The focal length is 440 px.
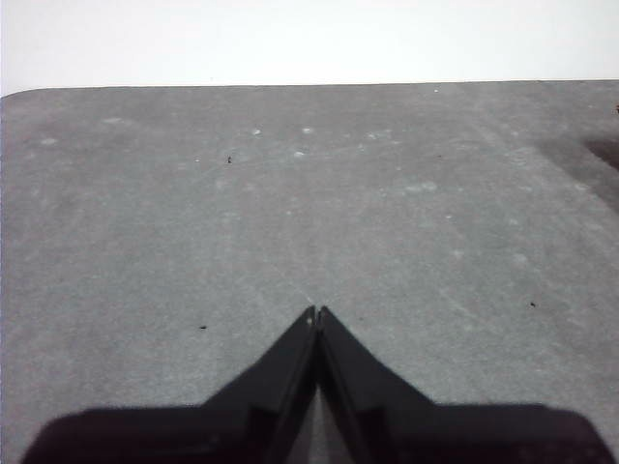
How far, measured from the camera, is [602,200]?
0.412 m

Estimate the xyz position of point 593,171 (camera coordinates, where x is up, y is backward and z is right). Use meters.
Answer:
(0.064, -0.463, 0.290)

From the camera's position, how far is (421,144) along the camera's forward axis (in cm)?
51.6

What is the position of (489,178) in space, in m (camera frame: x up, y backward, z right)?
(0.055, -0.447, 0.176)

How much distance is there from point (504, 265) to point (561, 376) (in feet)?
0.325

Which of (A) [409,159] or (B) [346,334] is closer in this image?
(B) [346,334]

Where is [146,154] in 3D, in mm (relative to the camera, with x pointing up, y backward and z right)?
(86, -483, -186)

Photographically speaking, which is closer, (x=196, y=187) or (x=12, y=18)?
(x=196, y=187)

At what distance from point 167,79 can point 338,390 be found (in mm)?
690

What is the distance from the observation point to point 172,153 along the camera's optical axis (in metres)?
0.486

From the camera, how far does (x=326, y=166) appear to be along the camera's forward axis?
0.464 meters

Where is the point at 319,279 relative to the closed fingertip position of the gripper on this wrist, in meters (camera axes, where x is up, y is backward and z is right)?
(-0.007, -0.180, 0.002)

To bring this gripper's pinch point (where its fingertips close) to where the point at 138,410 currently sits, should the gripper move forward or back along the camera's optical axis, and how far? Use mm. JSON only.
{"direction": "back", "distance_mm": 75}

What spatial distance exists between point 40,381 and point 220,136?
1.148ft

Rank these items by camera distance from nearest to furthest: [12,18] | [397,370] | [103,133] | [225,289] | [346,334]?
[346,334]
[397,370]
[225,289]
[103,133]
[12,18]

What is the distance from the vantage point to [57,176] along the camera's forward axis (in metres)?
0.436

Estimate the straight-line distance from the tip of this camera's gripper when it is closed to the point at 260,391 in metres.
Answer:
0.051

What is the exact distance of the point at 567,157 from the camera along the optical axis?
0.489 m

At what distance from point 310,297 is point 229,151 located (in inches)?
10.08

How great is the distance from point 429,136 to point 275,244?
283 millimetres

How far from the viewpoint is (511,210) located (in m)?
0.395

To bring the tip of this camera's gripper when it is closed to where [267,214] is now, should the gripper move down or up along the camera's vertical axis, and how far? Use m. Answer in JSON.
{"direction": "up", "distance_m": 0.043}

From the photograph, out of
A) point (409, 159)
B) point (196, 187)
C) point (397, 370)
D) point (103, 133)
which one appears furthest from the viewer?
point (103, 133)

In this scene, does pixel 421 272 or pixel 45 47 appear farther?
pixel 45 47

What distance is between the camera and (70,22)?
0.623 metres

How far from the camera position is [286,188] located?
1.387 feet

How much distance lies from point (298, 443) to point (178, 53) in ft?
2.221
